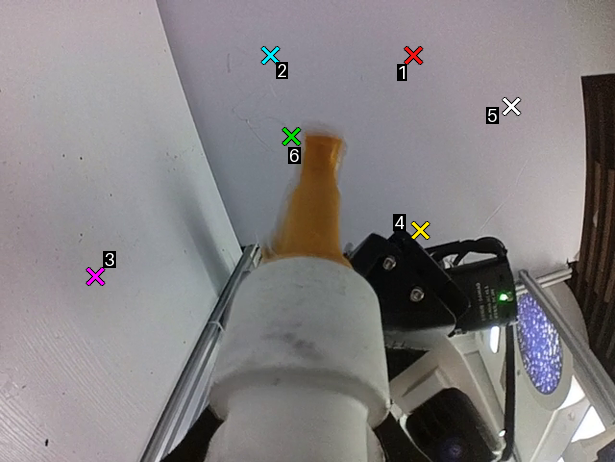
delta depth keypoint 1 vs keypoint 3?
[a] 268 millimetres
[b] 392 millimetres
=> [a] 268 millimetres
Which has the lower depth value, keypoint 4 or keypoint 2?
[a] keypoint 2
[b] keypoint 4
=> [a] keypoint 2
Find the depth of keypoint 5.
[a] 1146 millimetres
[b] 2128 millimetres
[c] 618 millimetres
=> [c] 618 millimetres
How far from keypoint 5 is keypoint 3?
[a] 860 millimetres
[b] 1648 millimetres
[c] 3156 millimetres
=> [a] 860 millimetres
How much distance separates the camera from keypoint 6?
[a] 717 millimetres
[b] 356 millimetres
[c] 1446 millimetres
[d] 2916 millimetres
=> [a] 717 millimetres
